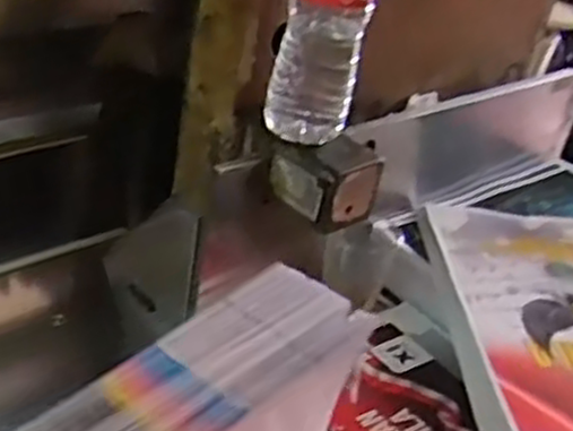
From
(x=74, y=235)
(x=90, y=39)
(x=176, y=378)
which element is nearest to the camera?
(x=176, y=378)

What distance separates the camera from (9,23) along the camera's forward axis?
599 mm

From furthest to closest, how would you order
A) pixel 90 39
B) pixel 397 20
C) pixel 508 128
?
pixel 508 128 > pixel 397 20 > pixel 90 39

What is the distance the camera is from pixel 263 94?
0.69 m

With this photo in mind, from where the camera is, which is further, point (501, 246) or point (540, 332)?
point (501, 246)

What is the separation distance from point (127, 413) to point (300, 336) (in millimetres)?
69

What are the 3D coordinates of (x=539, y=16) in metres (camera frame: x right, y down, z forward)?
(0.257, -0.205, 0.922)

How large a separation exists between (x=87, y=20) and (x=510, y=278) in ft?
1.41

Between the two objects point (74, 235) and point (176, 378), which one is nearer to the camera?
point (176, 378)

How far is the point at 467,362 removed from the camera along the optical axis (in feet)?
2.34

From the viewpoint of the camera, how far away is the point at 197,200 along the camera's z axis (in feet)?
2.29

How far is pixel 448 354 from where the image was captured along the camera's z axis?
0.77 m

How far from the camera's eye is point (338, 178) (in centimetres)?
65.9

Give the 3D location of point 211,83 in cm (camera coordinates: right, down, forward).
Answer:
(-6.2, -11.0, 70.6)

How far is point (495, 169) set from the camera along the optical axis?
1.00m

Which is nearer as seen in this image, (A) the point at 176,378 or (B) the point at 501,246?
(A) the point at 176,378

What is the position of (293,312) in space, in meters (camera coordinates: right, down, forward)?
(0.002, 0.034, 0.301)

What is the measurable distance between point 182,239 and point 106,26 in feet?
0.60

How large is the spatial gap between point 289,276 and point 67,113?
496 mm

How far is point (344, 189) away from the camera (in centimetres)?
67.9

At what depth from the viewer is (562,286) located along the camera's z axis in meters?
0.80

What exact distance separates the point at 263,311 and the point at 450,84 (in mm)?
594

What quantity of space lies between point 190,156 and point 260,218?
0.278ft
